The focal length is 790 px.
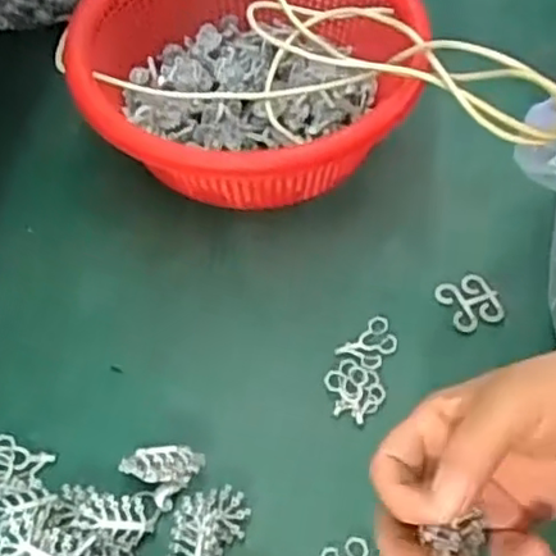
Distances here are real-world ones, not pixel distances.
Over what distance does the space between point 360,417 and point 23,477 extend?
0.186 m

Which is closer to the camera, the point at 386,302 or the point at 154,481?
the point at 154,481

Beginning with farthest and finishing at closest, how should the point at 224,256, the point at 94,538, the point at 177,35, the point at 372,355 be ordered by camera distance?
the point at 177,35, the point at 224,256, the point at 372,355, the point at 94,538

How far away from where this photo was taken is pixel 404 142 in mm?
530

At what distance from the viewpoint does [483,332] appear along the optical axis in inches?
18.77

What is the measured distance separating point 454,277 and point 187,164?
18.0cm

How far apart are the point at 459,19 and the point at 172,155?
275 millimetres

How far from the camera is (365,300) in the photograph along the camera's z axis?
494 millimetres

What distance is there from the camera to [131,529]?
0.408 metres

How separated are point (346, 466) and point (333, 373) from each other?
0.055m

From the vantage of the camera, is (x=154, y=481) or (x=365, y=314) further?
(x=365, y=314)

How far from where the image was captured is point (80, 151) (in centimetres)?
61.6

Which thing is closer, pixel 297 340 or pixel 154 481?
pixel 154 481

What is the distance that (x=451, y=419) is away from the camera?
13.58 inches

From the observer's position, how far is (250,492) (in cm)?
42.7

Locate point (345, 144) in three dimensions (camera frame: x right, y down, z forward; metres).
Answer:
(0.039, -0.077, 0.451)

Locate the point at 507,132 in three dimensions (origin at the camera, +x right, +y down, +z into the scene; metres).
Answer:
(0.123, -0.077, 0.417)

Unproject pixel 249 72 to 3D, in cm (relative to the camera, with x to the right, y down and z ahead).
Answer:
(-2.0, -14.6, 56.1)

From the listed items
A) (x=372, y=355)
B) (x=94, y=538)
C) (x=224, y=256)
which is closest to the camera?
(x=94, y=538)

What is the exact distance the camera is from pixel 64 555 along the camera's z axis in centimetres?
39.7

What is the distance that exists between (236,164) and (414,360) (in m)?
0.154

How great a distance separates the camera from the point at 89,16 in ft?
1.757

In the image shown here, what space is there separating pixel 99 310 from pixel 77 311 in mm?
14
